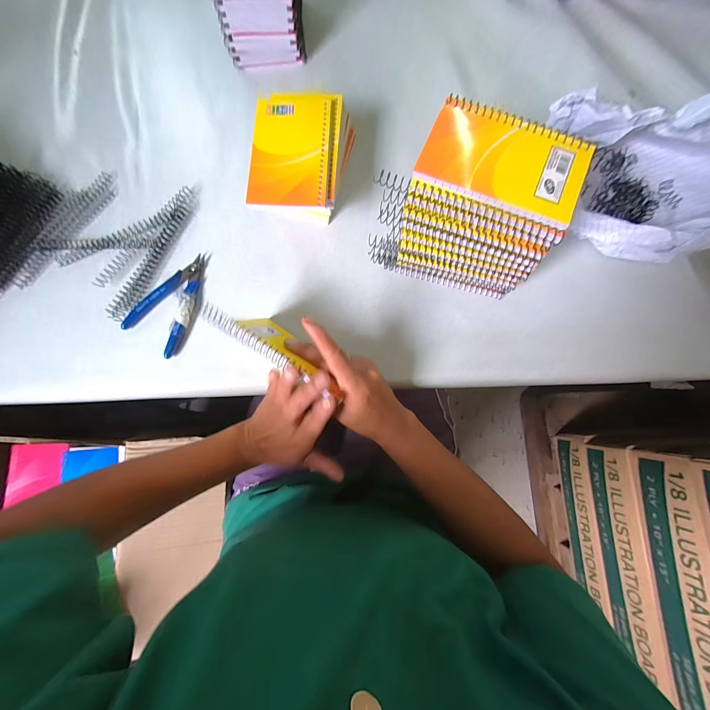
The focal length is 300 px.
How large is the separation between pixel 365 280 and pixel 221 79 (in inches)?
14.03

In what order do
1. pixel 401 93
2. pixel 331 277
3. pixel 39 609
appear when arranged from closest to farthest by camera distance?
pixel 39 609, pixel 331 277, pixel 401 93

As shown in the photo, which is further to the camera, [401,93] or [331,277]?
[401,93]

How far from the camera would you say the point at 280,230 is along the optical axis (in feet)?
1.229

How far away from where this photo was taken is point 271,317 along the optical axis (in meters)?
0.354

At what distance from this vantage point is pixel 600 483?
0.735 metres

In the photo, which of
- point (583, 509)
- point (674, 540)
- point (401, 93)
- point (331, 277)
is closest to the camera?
point (331, 277)

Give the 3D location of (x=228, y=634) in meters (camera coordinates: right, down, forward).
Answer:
(-0.073, 0.162, 0.175)

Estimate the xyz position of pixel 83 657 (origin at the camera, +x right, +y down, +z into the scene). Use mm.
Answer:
(-139, 155, 155)

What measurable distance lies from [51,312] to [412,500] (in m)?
0.475

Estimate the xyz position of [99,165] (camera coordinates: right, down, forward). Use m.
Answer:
(-0.328, -0.244, 0.388)

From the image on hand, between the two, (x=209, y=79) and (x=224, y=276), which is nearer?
(x=224, y=276)

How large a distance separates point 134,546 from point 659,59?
1.001 metres

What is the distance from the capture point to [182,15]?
17.23 inches

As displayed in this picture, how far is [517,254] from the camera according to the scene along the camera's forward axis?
26.9 centimetres

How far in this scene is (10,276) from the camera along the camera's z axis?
0.365 metres

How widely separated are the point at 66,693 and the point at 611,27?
843 mm

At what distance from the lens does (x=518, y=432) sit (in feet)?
3.601

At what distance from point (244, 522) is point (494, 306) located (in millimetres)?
412

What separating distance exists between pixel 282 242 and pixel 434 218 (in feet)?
0.630

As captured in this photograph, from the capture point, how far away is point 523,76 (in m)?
0.403

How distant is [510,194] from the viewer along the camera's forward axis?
0.241 m

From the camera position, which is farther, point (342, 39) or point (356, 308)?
point (342, 39)
